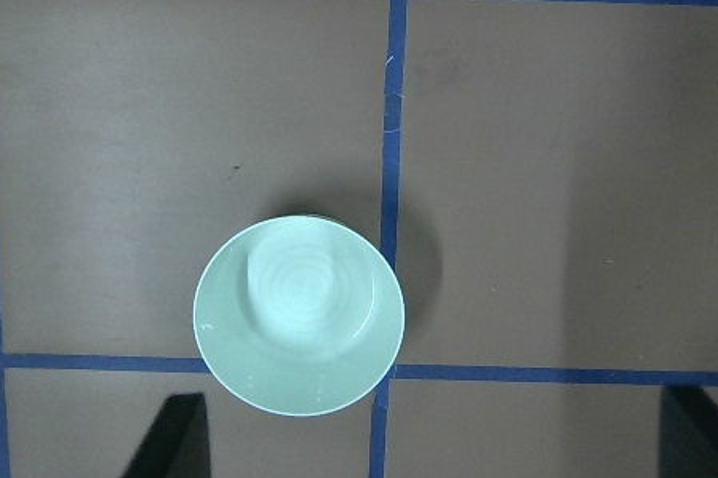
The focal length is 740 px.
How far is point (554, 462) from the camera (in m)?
0.48
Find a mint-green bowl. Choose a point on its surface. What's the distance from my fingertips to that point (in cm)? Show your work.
Where the fingertips would meet: pixel (430, 410), depth ≈ 16.0 cm
Mint-green bowl: pixel (298, 304), depth ≈ 45.5 cm
Forward = object depth - fingertip depth = 45.5 - 16.0 = 29.5 cm
Right of the fingertips ≈ -6.2 cm
Down from the fingertips ≈ 4.6 cm
Total distance = √(forward² + right² + down²) = √(29.5² + (-6.2)² + 4.6²) = 30.5 cm
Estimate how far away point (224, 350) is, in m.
0.43
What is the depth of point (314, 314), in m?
0.46
